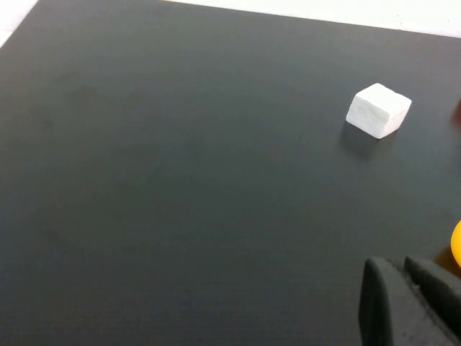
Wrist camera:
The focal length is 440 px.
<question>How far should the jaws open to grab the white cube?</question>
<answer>0.048m.</answer>
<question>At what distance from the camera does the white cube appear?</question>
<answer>0.359m.</answer>
